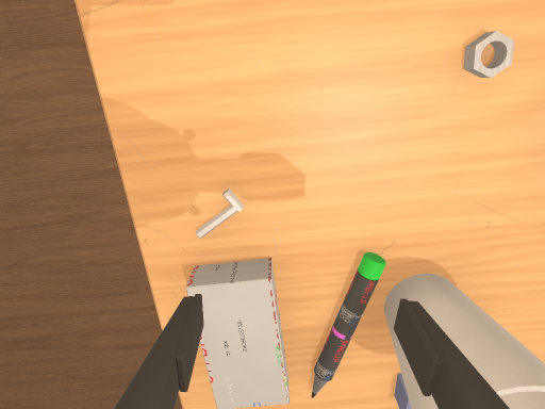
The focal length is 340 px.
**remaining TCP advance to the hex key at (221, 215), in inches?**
About 4.0 inches, forward only.

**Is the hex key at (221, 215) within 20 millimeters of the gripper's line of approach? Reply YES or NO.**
NO

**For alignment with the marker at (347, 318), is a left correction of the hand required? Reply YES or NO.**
NO

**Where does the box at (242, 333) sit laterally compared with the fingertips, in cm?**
2.8 centimeters to the left, approximately.

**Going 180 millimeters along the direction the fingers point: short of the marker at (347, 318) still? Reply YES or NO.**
NO

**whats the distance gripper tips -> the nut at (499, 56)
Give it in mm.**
Around 171 millimeters, I'd say.

